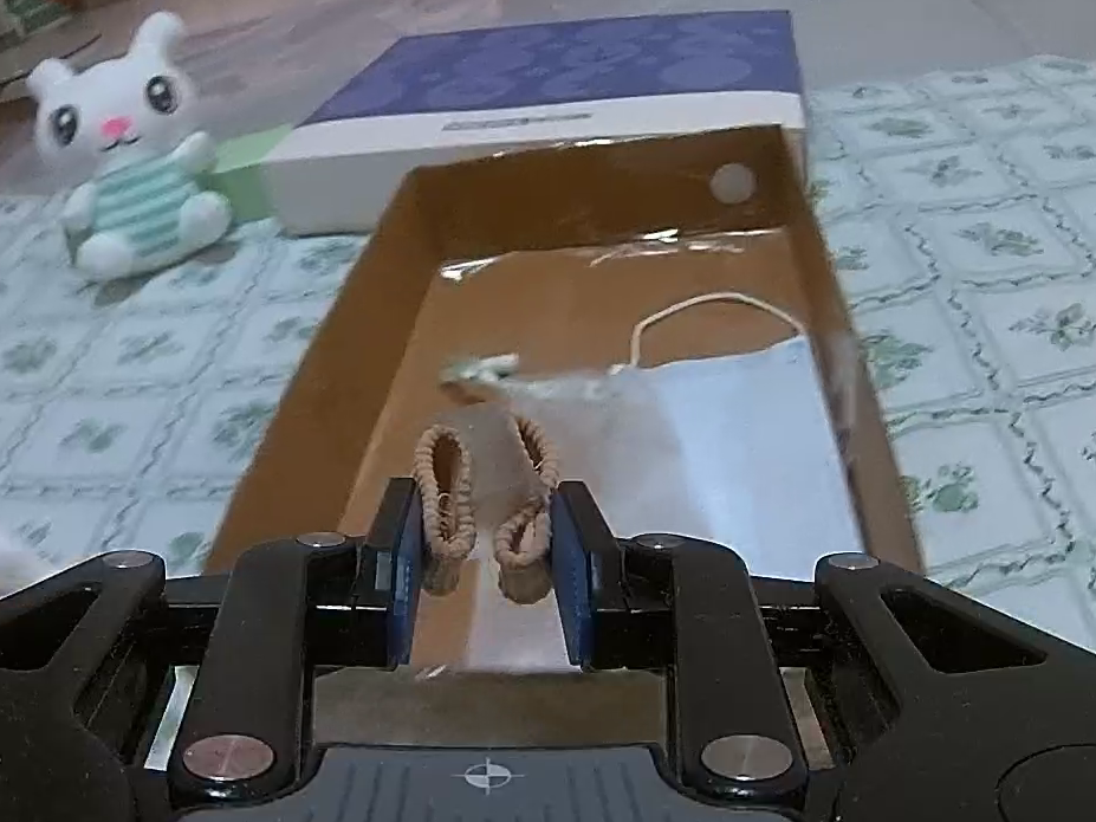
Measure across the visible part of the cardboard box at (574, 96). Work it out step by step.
Real span ≈ 37.3 cm
Edge pixels: (268, 156), (796, 54)
Apparent span = √((796 − 268)² + (156 − 54)²) = 538 px
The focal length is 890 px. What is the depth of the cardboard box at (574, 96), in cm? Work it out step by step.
Distance = focal length × real span ÷ apparent span = 890 × 37.3 ÷ 538 = 61.7 cm
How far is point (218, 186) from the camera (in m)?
0.638
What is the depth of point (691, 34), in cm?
65.0
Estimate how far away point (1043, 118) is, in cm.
54.2
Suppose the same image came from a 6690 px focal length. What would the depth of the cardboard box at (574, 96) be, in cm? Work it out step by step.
Distance = focal length × real span ÷ apparent span = 6690 × 37.3 ÷ 538 = 463.8 cm
